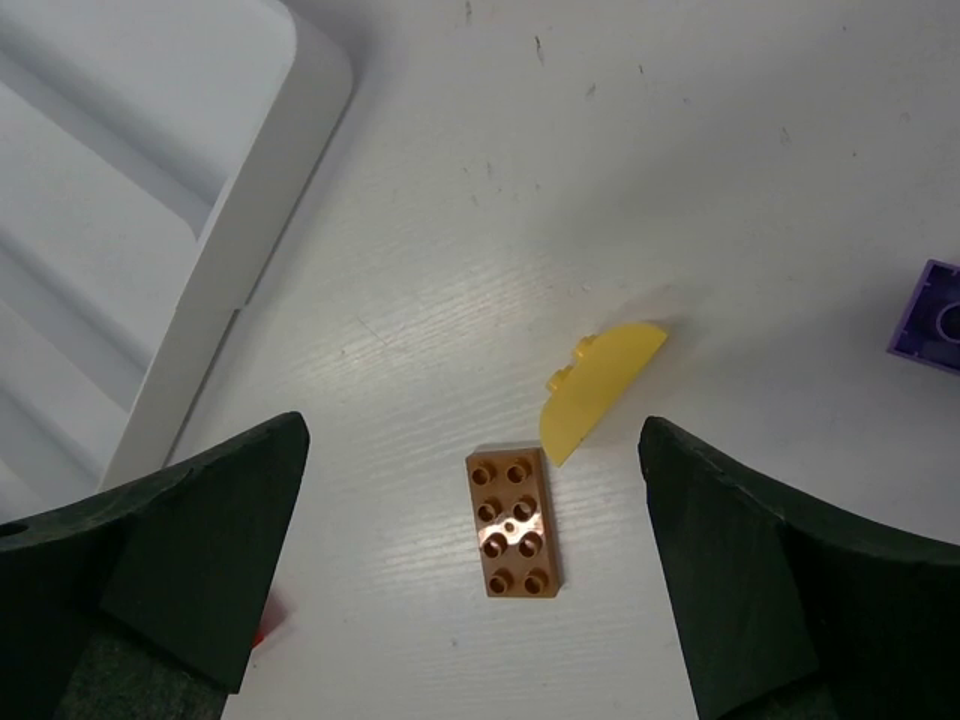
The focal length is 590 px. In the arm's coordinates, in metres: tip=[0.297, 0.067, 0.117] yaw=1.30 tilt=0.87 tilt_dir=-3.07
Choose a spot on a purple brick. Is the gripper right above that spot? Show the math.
Purple brick: at (927, 330)
Going straight down, the gripper lands at: (554, 393)
Error right in the image ≈ 0.120 m
Error up in the image ≈ 0.025 m
Image right, in the arm's axes = (cos(yaw), sin(yaw)) = (cos(1.30), sin(1.30)) = (0.267, 0.964)
Image up, in the arm's axes = (-sin(yaw), cos(yaw)) = (-0.964, 0.267)
Move = error right × image right + error up × image up = 0.120 × (0.267, 0.964) + 0.025 × (-0.964, 0.267) = (0.008, 0.122) m
Target = tip + move = (0.297, 0.067) + (0.008, 0.122) = (0.305, 0.189) m
Length of the move = √(0.008² + 0.122²) = 0.122 m
Lined up (within 0.02 m)? 0.122 ≥ 0.02, so no
